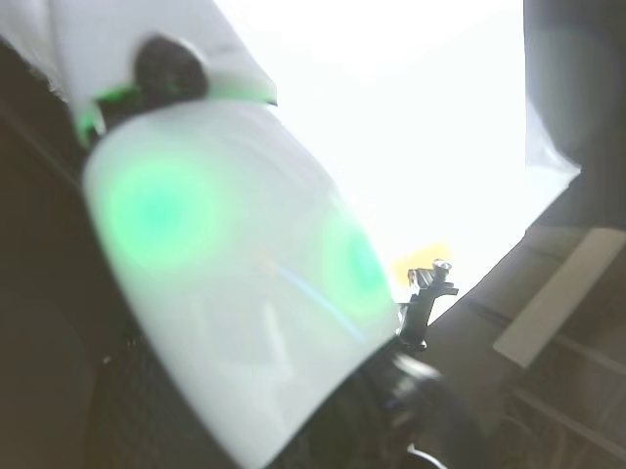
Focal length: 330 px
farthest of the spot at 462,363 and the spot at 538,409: the spot at 462,363
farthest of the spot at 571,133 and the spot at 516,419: the spot at 516,419
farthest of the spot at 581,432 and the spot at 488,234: the spot at 581,432
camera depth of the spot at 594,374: 1.8 metres
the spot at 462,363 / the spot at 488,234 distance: 1.8 metres
